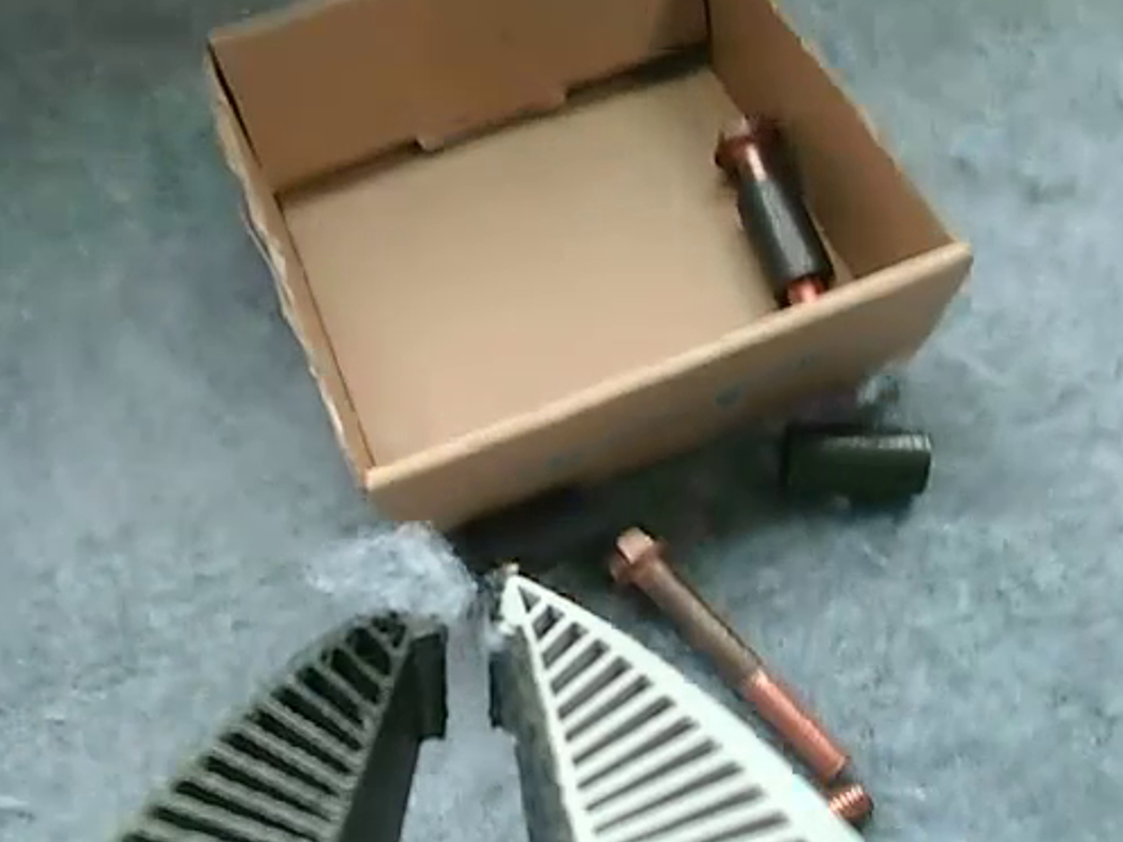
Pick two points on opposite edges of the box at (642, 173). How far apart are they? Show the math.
Physical size ≈ 15.6 cm
Opposite edges: (279, 299), (852, 101)
Size in pixels = sqrt((852 - 279)^2 + (299 - 101)^2) = 606 px
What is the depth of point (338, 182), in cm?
32.6
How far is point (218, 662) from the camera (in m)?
0.26
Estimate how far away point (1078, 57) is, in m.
0.32
